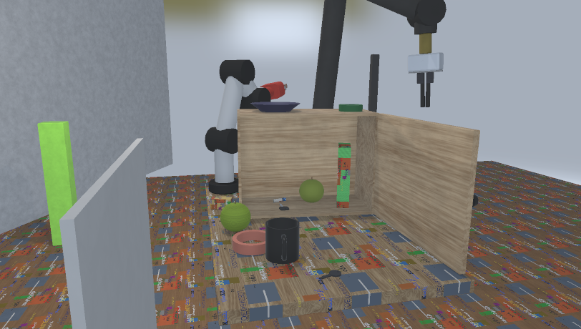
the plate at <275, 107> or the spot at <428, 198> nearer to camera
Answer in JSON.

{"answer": "spot at <428, 198>"}

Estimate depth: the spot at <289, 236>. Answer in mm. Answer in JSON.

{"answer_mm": 852}

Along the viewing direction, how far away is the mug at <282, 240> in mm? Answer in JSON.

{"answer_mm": 825}

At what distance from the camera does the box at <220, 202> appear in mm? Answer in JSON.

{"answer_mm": 1211}

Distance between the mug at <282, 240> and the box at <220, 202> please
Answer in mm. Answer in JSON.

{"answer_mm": 436}

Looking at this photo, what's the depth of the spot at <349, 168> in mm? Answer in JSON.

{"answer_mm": 1186}

